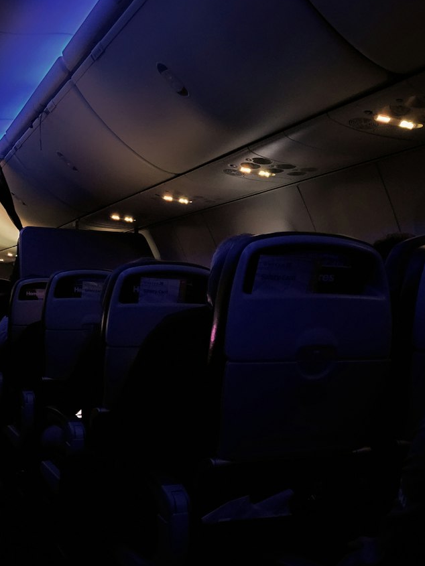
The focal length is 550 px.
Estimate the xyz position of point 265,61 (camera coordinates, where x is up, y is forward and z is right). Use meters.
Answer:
(1.50, 3.99, 0.35)

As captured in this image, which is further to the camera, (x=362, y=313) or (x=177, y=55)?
(x=177, y=55)

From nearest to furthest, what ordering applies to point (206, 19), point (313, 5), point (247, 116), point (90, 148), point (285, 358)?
1. point (285, 358)
2. point (313, 5)
3. point (206, 19)
4. point (247, 116)
5. point (90, 148)

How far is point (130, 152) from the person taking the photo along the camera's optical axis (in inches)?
263

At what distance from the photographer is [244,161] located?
587 cm

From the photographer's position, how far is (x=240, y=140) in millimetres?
5211

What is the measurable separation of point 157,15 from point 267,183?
2823 mm

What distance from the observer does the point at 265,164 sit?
5888 mm

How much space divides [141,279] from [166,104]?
3.29 m

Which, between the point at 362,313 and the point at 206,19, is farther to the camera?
the point at 206,19

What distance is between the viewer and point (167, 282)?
8.41ft

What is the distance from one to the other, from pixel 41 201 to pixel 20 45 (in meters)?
4.60

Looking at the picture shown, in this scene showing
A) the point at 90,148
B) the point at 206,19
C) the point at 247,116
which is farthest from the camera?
the point at 90,148

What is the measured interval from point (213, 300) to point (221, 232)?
23.6ft

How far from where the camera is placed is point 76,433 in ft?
8.18

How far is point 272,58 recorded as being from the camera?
393cm

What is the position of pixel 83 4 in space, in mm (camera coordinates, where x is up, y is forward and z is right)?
(2706, 5611, -1273)

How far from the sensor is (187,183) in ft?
23.2

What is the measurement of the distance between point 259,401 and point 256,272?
402mm

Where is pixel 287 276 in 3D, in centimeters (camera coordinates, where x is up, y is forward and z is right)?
(2, 178, 23)

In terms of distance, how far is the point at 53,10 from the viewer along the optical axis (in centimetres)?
563

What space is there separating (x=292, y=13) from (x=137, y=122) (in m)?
2.78

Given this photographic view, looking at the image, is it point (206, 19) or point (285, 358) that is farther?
point (206, 19)
